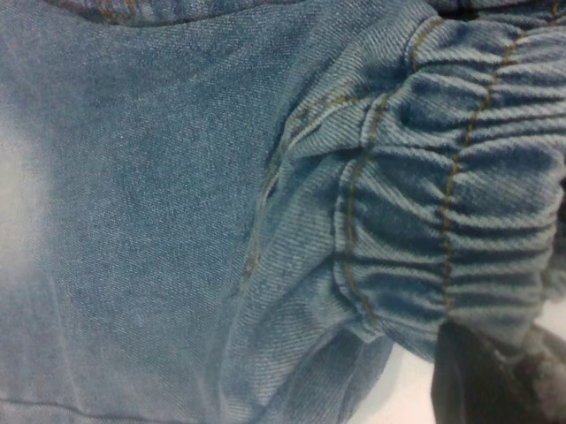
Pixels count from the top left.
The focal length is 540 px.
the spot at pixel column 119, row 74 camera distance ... 21.9 cm
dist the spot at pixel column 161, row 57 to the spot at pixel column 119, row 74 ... 2.3 cm
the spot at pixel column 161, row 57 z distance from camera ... 20.7 cm
